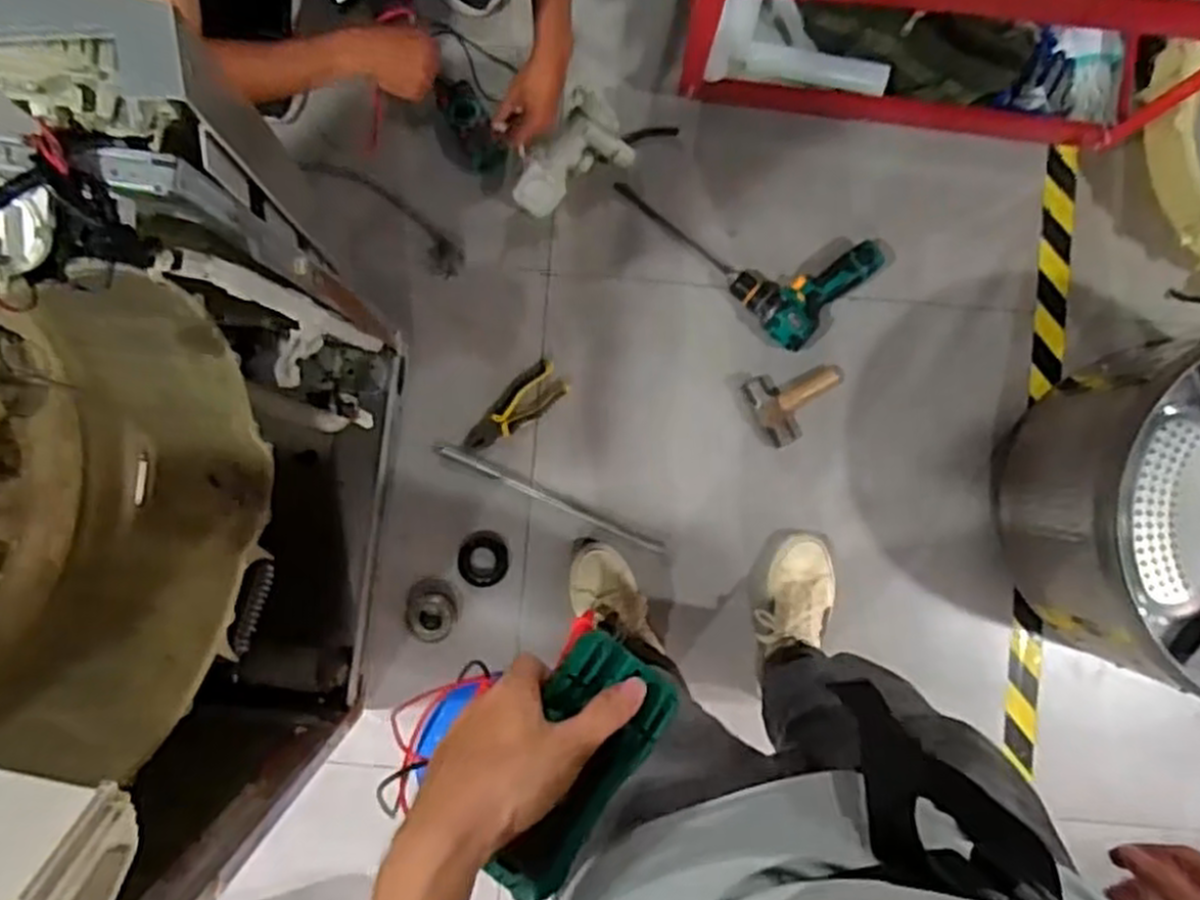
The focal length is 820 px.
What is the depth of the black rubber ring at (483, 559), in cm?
129.6
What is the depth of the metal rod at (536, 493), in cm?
128.2
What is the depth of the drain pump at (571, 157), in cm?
127.4
